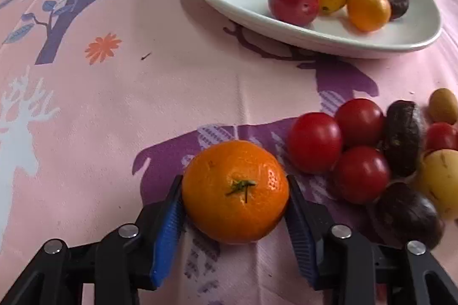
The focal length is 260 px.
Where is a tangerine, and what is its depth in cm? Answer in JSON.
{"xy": [234, 186], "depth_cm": 9.2}
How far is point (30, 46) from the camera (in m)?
0.192
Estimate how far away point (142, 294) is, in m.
0.099
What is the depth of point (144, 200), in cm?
12.6
